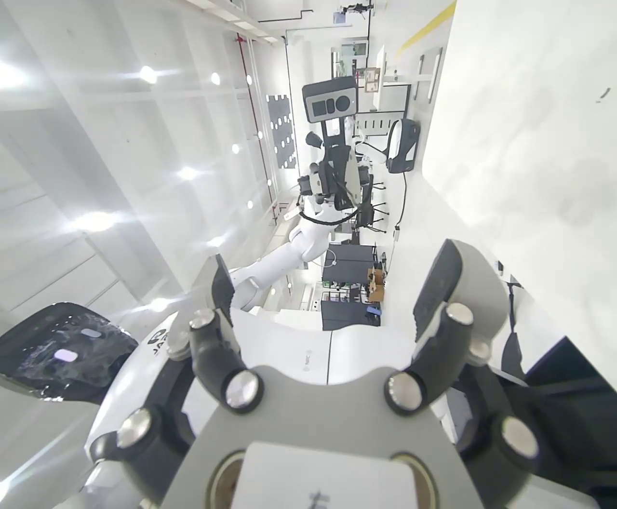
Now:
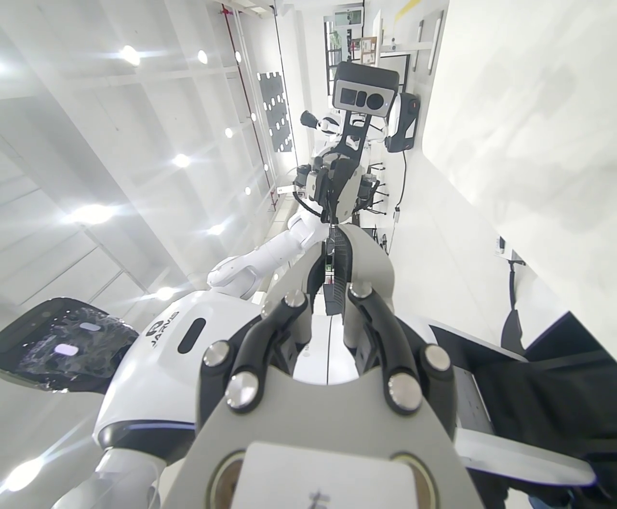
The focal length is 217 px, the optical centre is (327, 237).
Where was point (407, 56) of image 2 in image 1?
[408, 85]
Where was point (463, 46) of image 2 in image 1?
[460, 84]
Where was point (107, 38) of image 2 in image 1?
[127, 58]
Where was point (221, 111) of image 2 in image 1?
[229, 128]
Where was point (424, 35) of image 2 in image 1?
[425, 68]
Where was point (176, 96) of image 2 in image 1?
[187, 113]
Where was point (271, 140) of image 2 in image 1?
[275, 157]
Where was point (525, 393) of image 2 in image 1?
[526, 419]
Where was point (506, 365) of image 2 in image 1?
[506, 389]
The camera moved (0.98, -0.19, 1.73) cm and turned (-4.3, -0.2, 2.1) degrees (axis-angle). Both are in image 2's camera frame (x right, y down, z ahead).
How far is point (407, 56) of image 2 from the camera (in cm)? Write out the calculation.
Match in image 1: (408, 85)
Lens distortion: small
Without the rotation = (408, 85) rotated by (4.3, 0.2, -2.1) degrees = (407, 56)
Parallax in x = 407 - 407 = 0 px, too small to triangulate
Estimated depth ≈ 292.6 cm
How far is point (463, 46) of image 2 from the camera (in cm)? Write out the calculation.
Match in image 1: (460, 84)
Lens distortion: small
Without the rotation = (460, 84) rotated by (4.3, 0.2, -2.1) degrees = (463, 53)
Parallax in y = 53 - 46 = 7 px, too small to triangulate
Estimated depth ≈ 41.8 cm
